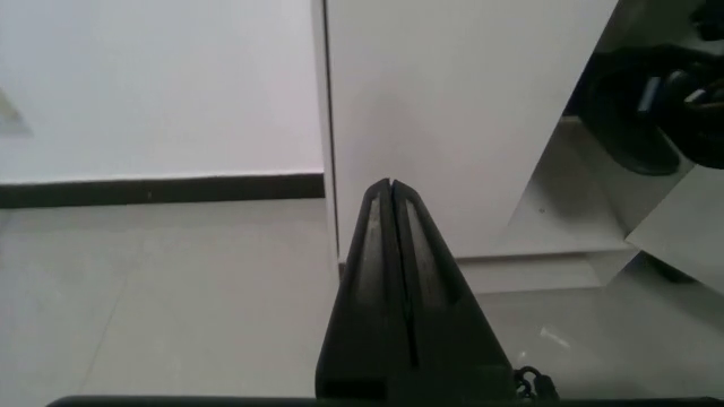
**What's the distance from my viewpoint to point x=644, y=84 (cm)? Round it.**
33

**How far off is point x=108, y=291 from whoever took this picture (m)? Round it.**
0.59

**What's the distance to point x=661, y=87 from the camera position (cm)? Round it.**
32

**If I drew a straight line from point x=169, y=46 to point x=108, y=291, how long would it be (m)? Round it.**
0.39

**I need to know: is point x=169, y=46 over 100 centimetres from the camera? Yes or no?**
No.

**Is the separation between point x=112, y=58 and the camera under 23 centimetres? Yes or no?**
No.

